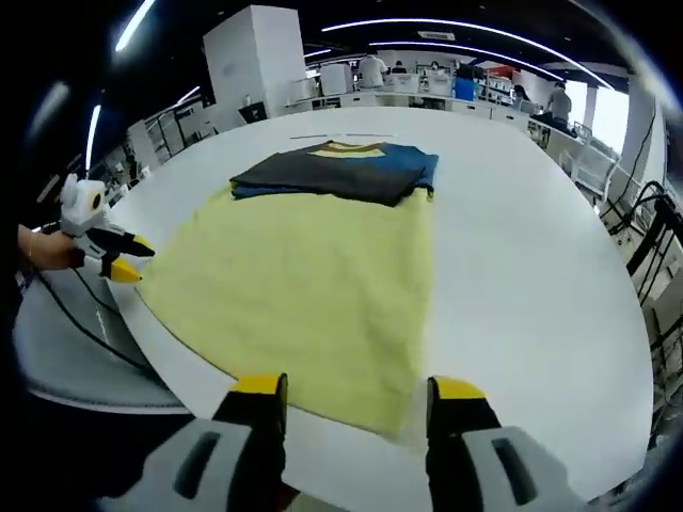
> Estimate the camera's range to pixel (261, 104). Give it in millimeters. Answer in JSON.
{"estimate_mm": 2060}
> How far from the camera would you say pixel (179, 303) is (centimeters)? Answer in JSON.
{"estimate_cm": 17.9}
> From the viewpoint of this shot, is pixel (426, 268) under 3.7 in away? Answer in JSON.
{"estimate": false}
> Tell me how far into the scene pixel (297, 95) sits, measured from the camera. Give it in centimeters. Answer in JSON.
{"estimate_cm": 210.5}
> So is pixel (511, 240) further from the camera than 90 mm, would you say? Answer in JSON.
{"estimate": true}
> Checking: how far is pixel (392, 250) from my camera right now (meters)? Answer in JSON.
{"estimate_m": 0.188}
